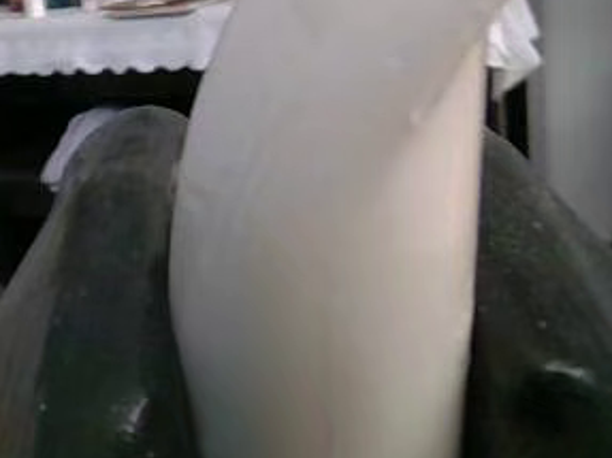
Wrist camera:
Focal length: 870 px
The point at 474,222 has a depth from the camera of 0.064 m.
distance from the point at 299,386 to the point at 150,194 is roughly 0.020 m
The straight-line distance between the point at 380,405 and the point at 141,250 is 0.020 m.
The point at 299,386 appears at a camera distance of 0.061 m.
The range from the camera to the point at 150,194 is 0.069 m.
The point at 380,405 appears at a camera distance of 0.062 m.
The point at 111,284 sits 0.062 m from the camera.
